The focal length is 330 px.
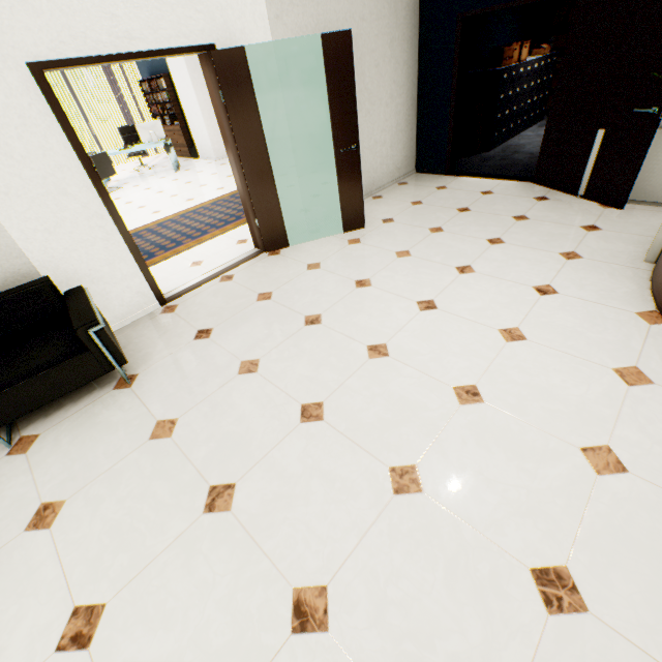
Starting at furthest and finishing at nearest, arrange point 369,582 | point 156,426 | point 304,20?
point 304,20
point 156,426
point 369,582

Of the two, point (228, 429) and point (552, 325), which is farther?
point (552, 325)

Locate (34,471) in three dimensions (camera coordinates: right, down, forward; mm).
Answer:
(-1981, 937, 2213)

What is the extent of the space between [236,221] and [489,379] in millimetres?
4679

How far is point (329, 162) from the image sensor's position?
185 inches

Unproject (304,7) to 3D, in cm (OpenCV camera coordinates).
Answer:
(-29, -358, 367)

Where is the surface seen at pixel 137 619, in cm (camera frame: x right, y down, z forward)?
(-89, 132, 151)

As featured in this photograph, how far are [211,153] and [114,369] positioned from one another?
949cm

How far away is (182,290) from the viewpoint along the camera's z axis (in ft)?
12.8

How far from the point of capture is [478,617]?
4.48 feet

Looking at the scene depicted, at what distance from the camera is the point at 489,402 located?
2.15 meters

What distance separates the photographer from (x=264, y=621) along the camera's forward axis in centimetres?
145

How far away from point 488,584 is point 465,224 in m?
3.89

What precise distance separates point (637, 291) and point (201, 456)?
3.69m

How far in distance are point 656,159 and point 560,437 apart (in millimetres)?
3930

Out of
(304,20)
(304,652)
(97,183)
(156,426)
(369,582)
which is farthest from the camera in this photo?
(304,20)

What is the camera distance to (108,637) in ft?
4.84

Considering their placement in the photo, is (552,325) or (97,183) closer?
(552,325)

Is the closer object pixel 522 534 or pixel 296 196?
pixel 522 534

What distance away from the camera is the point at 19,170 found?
8.27 ft

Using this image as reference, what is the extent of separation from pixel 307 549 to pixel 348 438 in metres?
0.65

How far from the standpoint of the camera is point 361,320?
301cm

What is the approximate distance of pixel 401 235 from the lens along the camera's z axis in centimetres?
427
